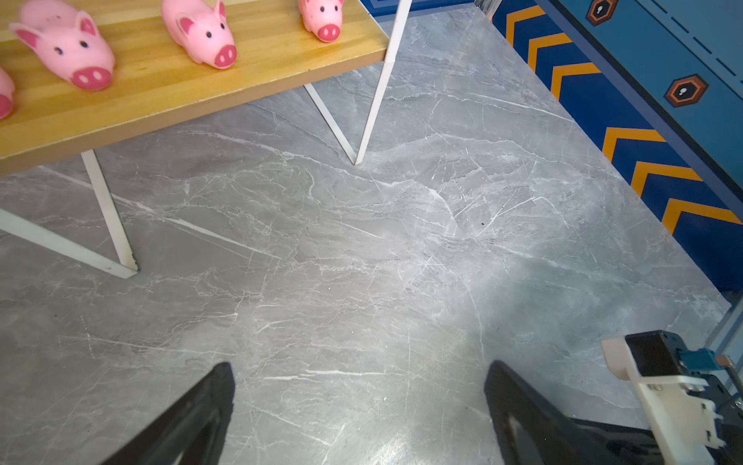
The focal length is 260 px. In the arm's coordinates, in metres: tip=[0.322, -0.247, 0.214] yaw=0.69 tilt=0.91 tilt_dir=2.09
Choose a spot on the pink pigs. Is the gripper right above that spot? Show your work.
Pink pigs: at (67, 48)
Spot straight below the gripper: (320, 362)
Offset right in the image ≈ -0.152 m
Offset up in the image ≈ 0.145 m
Image right, in the arm's axes = (cos(yaw), sin(yaw)) = (cos(0.69), sin(0.69)) = (0.771, 0.637)
Image up, in the arm's axes = (-sin(yaw), cos(yaw)) = (-0.637, 0.771)
Move = offset right · image right + offset up · image up = -0.152 · (0.771, 0.637) + 0.145 · (-0.637, 0.771) = (-0.210, 0.015) m
Target = tip + move = (0.322, -0.247) + (-0.210, 0.015) = (0.112, -0.232) m
Length of the move = √((-0.210)² + 0.015²) = 0.211 m
Lined up (within 0.02 m)? 0.211 ≥ 0.02, so no
